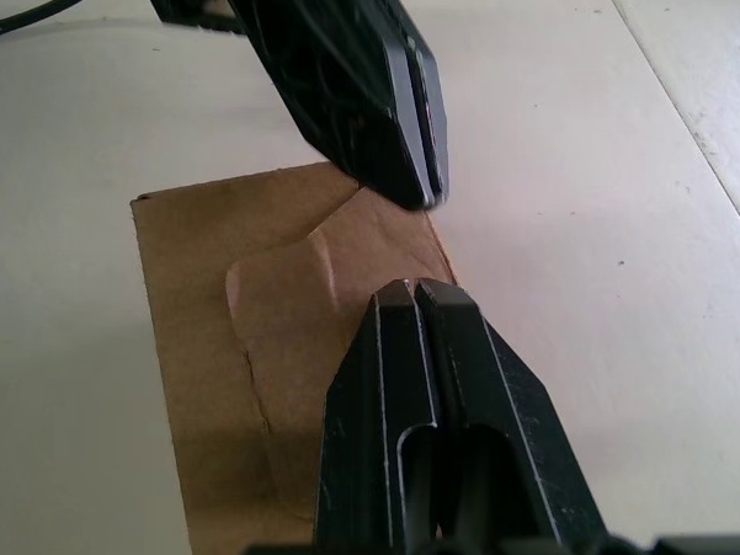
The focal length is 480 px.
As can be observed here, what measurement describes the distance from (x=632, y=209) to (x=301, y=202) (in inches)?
6.42

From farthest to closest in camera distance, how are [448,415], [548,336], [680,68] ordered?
[680,68] > [548,336] > [448,415]

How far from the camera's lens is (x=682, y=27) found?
0.28 metres

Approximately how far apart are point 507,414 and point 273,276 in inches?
2.43

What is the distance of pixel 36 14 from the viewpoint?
0.22 m

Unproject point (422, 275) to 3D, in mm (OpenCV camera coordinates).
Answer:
(12, -1, 112)

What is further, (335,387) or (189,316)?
(189,316)

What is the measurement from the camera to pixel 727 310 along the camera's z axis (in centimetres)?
18.9

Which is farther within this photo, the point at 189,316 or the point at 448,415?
the point at 189,316

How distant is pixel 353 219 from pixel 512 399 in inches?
2.50

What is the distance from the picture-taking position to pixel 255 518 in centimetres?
8.8

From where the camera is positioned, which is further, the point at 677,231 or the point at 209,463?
the point at 677,231

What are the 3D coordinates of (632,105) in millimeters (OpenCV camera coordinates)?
(135, -89, 246)

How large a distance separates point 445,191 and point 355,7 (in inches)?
1.49

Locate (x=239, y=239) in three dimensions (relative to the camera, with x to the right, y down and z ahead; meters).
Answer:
(-0.030, -0.009, 0.110)

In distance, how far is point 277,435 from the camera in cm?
9.3

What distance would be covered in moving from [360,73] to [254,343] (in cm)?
5.7

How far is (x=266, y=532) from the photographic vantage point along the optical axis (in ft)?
0.29

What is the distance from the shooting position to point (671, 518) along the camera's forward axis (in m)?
0.15

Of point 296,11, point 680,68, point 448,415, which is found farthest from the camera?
point 680,68

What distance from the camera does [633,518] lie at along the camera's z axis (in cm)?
14.9

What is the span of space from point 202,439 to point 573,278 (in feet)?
0.50

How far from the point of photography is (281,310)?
103 millimetres
